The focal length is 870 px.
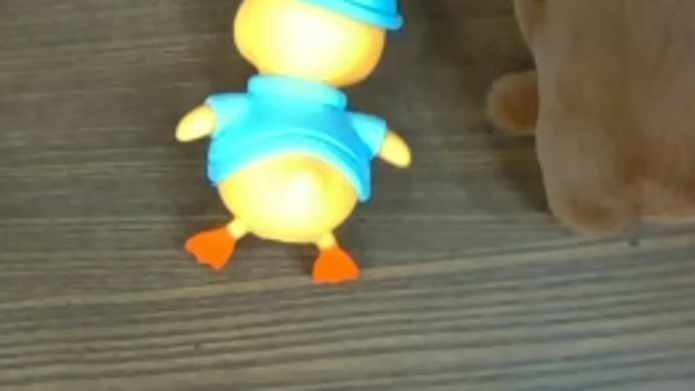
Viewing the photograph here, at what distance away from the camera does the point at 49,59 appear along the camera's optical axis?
1.021 feet

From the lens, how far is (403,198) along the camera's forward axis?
1.092ft

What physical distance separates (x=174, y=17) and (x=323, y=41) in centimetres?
6.7

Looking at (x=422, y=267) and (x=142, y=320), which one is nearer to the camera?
(x=142, y=320)

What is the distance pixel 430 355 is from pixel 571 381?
5.1 cm

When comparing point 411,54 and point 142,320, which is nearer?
point 142,320

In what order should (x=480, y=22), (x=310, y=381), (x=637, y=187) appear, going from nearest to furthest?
(x=637, y=187) → (x=310, y=381) → (x=480, y=22)

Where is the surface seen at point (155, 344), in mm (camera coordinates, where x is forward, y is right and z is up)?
(311, -70, -55)

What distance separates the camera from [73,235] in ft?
1.01

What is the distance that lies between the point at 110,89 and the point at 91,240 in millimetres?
58

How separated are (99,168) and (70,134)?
17 mm

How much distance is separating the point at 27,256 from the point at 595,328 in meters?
0.21

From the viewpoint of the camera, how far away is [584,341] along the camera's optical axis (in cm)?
34.2

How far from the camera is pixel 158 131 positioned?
317 millimetres

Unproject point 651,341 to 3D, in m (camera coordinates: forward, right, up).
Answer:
(0.346, 0.106, -0.053)

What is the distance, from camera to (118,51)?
31.6cm

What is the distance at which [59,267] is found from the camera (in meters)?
0.31

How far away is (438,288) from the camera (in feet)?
1.09

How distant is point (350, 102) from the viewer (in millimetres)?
332

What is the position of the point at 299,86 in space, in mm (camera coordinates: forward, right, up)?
(293, -17, 37)

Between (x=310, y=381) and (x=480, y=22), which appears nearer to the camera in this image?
(x=310, y=381)

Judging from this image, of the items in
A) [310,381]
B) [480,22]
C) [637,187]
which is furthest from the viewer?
[480,22]

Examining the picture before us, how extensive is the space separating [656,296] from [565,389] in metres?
0.05
